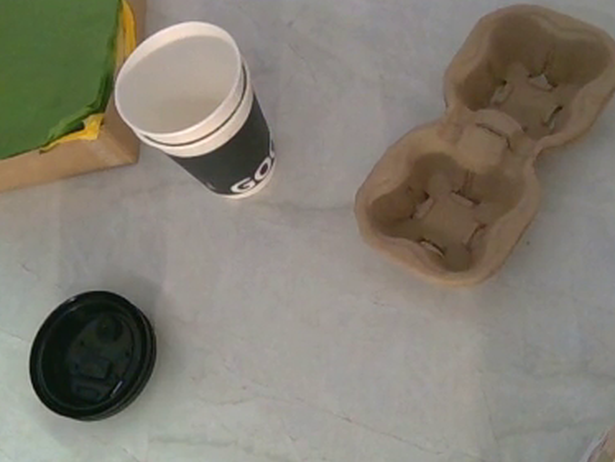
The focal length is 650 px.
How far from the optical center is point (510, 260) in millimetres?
444

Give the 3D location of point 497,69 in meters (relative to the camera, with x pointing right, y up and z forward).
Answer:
(0.140, 0.119, 0.475)

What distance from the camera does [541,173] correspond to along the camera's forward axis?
0.46m

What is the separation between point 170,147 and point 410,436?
9.46 inches

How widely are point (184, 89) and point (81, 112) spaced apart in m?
0.11

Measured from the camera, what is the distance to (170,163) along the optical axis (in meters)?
0.54

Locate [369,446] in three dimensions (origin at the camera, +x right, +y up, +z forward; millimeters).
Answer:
(39, -138, 422)

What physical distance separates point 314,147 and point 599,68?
21.1 centimetres

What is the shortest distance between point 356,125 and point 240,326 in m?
0.18

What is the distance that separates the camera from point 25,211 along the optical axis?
560mm

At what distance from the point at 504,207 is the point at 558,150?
5.1 cm

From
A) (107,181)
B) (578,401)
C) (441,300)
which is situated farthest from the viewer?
(107,181)

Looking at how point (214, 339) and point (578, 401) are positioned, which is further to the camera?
point (214, 339)

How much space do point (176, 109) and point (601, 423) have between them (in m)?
0.33

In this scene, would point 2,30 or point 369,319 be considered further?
point 2,30

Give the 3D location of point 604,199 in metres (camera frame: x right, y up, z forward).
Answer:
(0.202, 0.021, 0.444)

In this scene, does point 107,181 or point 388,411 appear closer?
point 388,411

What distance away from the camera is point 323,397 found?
0.44m

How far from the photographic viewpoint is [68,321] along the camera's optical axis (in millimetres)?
474

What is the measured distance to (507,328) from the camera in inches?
16.86

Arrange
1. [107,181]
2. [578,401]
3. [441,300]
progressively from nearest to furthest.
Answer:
1. [578,401]
2. [441,300]
3. [107,181]

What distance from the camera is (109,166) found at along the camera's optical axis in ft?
1.81

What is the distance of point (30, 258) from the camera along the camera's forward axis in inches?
21.25
